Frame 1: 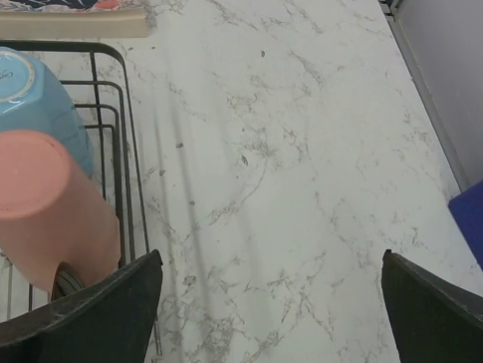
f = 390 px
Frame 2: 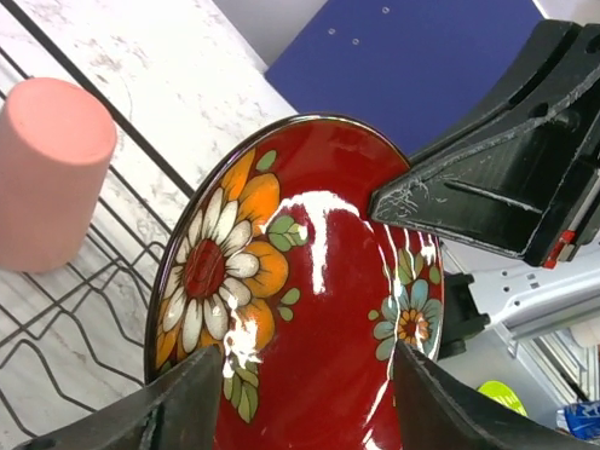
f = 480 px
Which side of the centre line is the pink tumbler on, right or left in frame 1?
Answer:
Left.
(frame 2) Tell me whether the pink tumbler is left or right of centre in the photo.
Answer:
Left.
